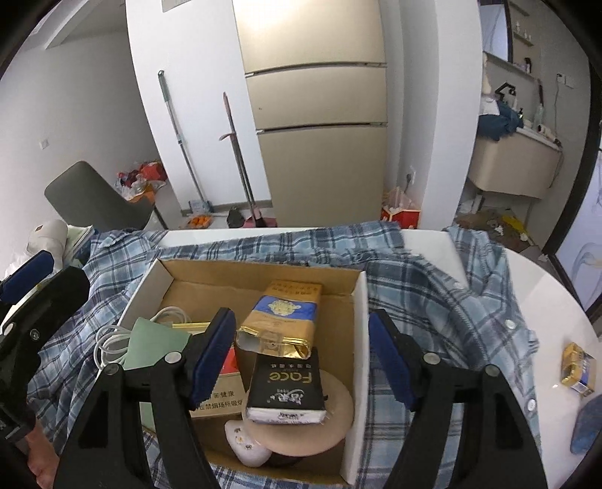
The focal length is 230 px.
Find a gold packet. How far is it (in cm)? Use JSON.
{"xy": [278, 326], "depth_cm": 16.9}
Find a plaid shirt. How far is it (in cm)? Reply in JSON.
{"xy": [458, 323], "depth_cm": 15.9}
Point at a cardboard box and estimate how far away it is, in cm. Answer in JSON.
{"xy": [201, 287], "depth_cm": 25.8}
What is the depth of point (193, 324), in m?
0.188
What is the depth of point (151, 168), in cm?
227.7
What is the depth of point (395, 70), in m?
0.937
